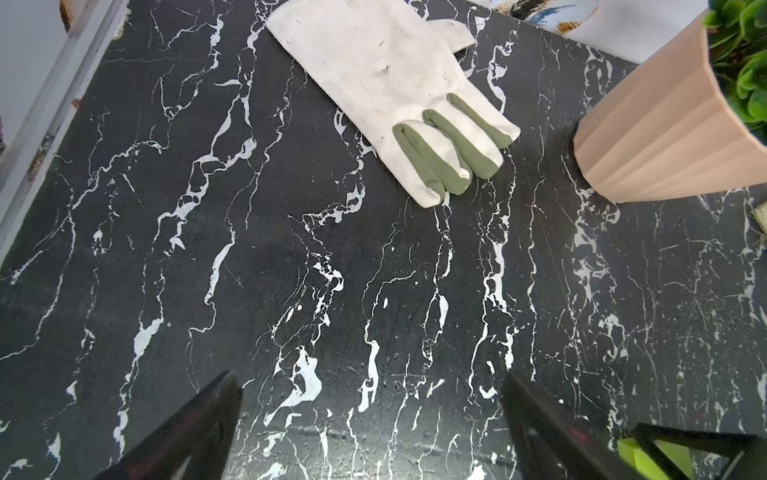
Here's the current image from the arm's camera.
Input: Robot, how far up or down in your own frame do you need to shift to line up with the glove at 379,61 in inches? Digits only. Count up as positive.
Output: 4.4
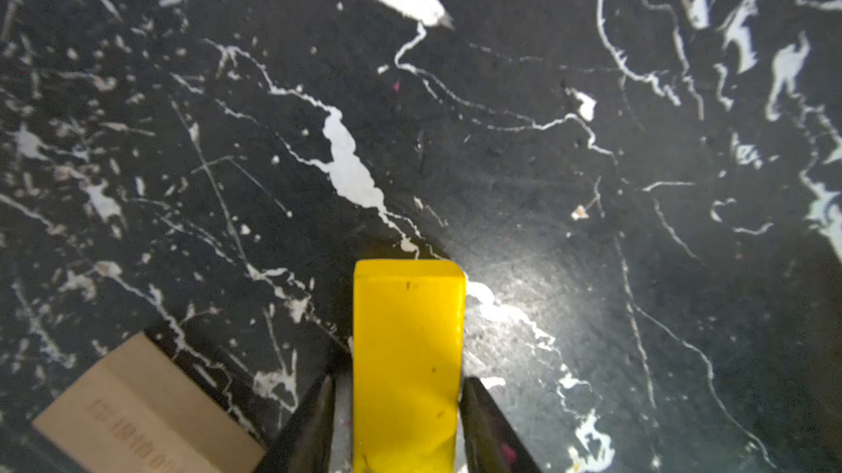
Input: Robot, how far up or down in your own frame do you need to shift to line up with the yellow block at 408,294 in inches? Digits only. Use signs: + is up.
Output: 1.5
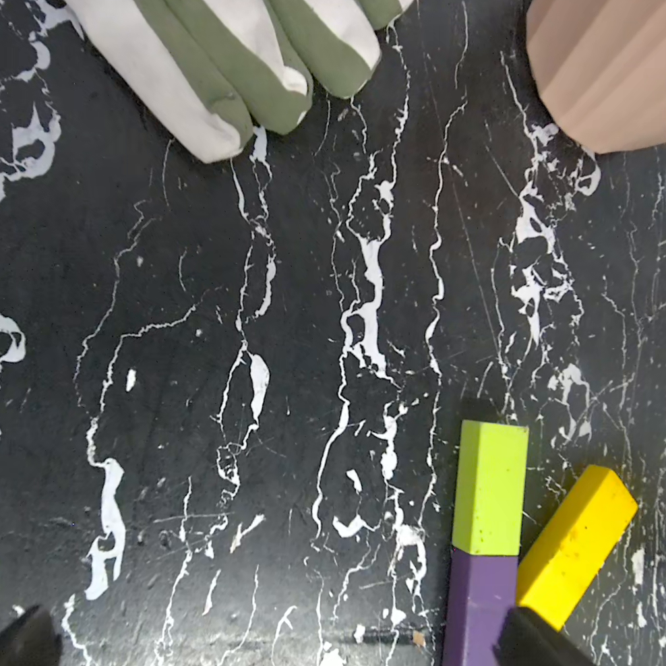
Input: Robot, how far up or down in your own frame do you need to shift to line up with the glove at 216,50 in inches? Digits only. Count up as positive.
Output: 4.6
